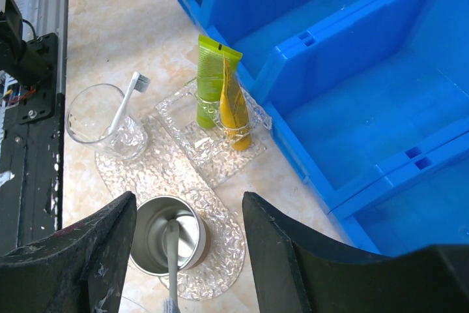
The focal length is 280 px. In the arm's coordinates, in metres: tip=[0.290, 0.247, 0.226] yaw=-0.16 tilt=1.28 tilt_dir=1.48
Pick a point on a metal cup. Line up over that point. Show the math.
Metal cup: at (164, 208)
Where the gripper would land: (231, 242)
Gap right in the image ≈ -0.066 m
Gap up in the image ≈ 0.031 m
Image right, in the arm's axes = (cos(yaw), sin(yaw)) = (cos(-0.16), sin(-0.16)) = (0.987, -0.159)
Image up, in the arm's axes = (-sin(yaw), cos(yaw)) = (0.159, 0.987)
Move = gap right × image right + gap up × image up = -0.066 × (0.987, -0.159) + 0.031 × (0.159, 0.987) = (-0.060, 0.041) m
Goal = tip + move = (0.290, 0.247) + (-0.060, 0.041) = (0.230, 0.288) m
Length of the move = √((-0.060)² + 0.041²) = 0.073 m
Lined up to begin with (within 0.02 m)? 0.073 ≥ 0.02, so no
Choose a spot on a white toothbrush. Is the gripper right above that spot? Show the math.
White toothbrush: at (139, 83)
Where the gripper would land: (231, 242)
Gap right in the image ≈ -0.066 m
Gap up in the image ≈ 0.132 m
Image right, in the arm's axes = (cos(yaw), sin(yaw)) = (cos(-0.16), sin(-0.16)) = (0.987, -0.159)
Image up, in the arm's axes = (-sin(yaw), cos(yaw)) = (0.159, 0.987)
Move = gap right × image right + gap up × image up = -0.066 × (0.987, -0.159) + 0.132 × (0.159, 0.987) = (-0.044, 0.141) m
Goal = tip + move = (0.290, 0.247) + (-0.044, 0.141) = (0.246, 0.388) m
Length of the move = √((-0.044)² + 0.141²) = 0.148 m
Lined up (within 0.02 m)? 0.148 ≥ 0.02, so no
